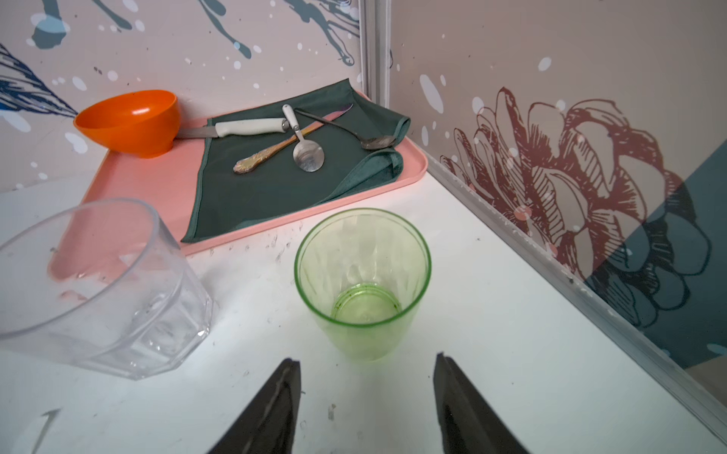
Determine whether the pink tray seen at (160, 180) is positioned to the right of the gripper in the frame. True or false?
False.
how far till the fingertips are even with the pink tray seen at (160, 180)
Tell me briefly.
24.4 centimetres from the fingertips.
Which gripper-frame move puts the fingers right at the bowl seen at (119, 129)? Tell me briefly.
28.9 centimetres to the left, 4.7 centimetres up and 24.7 centimetres forward in the hand's frame.
